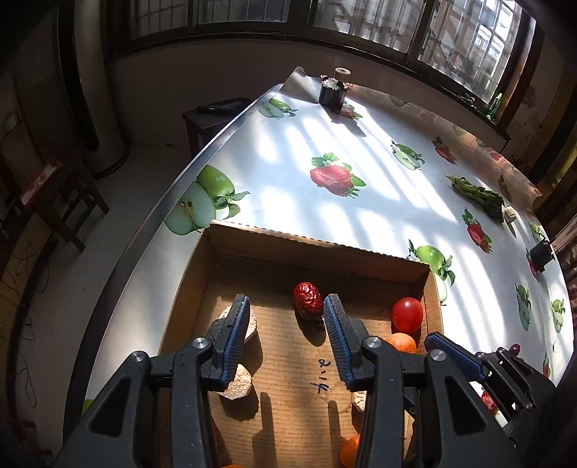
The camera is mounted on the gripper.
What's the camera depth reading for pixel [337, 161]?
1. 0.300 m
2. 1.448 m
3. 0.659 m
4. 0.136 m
1.

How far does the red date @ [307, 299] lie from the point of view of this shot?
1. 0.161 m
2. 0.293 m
1.

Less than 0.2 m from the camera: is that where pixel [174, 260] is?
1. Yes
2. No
1.

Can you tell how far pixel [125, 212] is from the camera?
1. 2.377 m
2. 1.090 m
2.

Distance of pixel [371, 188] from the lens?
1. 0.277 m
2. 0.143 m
1.

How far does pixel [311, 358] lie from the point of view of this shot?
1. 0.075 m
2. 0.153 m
2.

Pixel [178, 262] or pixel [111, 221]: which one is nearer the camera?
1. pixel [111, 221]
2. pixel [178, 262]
2.

